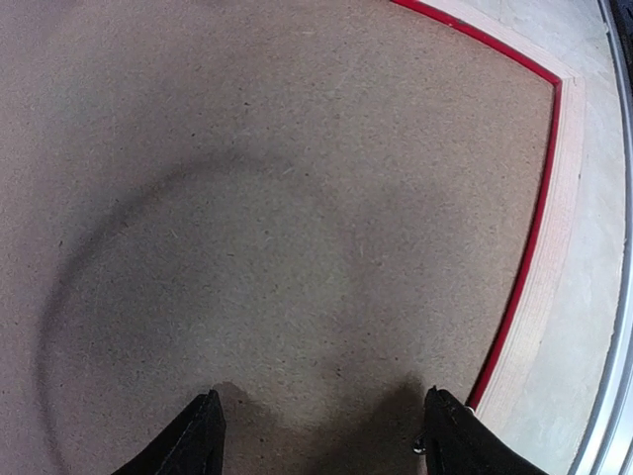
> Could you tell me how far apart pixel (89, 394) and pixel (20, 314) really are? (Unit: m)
0.045 m
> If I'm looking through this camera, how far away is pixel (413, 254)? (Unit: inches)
4.4 in
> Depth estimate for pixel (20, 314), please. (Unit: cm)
10.2 cm
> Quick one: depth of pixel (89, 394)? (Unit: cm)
9.9 cm
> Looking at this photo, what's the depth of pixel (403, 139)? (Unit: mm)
121 mm
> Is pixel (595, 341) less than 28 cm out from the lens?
Yep
